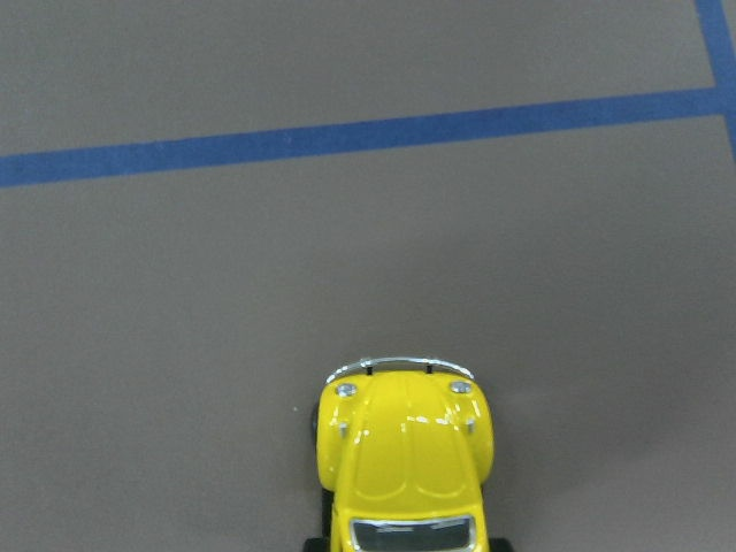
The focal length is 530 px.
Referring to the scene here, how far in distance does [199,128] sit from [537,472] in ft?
0.50

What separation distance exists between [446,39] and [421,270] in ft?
0.27

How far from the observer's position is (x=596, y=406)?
0.17 meters

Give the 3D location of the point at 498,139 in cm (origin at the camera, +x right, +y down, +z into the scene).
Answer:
(4.4, -4.7, 18.0)

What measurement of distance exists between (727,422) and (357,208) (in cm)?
13.9

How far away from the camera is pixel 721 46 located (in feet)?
0.63

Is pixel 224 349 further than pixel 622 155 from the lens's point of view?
No

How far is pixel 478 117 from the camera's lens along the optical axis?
0.592 ft

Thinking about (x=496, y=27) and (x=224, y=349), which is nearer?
(x=224, y=349)

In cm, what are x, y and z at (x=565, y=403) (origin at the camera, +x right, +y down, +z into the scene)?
(6.3, 4.0, 16.9)

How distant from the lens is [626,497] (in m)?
0.17

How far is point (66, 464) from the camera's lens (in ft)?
0.50

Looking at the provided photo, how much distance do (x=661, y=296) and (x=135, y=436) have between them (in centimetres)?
17.2

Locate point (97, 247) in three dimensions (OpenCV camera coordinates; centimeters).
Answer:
(-8.3, -0.9, 16.3)

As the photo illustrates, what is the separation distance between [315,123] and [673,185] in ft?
0.41

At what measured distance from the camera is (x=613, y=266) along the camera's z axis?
0.18m

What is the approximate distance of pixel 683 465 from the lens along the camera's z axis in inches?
6.69

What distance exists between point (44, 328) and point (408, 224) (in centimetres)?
11.5

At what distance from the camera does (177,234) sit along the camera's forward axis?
16.6 centimetres

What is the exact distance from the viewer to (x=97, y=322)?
16.0 cm

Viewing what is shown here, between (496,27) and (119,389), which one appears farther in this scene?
(496,27)
